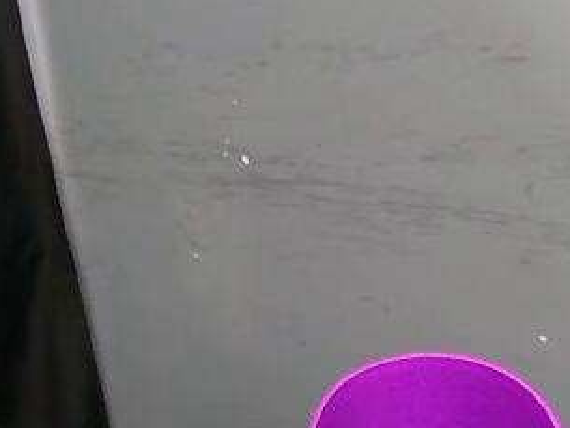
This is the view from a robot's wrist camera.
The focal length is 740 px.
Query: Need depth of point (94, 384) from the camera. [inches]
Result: Around 39.7in.
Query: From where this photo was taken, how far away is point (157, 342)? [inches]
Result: It's roughly 36.8in from the lens.
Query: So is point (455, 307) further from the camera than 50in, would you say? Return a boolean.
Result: False
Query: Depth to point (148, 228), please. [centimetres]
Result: Looks like 89.7cm.
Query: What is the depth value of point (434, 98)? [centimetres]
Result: Its depth is about 62.6cm.
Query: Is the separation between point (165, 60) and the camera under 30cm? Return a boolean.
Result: False
